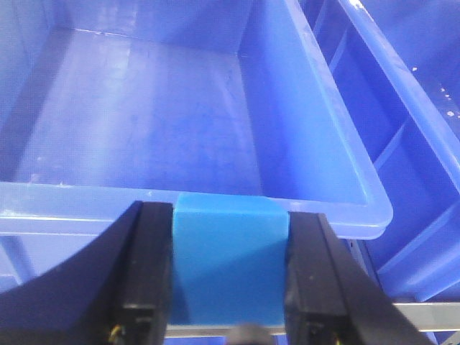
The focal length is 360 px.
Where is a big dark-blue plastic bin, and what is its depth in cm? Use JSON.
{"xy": [392, 50], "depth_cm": 40.2}
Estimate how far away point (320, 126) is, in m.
0.310
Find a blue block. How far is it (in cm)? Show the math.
Pixel: (231, 237)
Edges: (228, 323), (231, 195)
Size in the image = sqrt((231 - 228)^2 + (323 - 195)^2) = 128 px
Actual size: about 3.9 cm
Distance = focal length * actual size / size in the image = 360 * 3.9 / 128 = 11.0 cm
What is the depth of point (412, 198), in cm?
34.3
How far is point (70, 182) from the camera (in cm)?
39.0
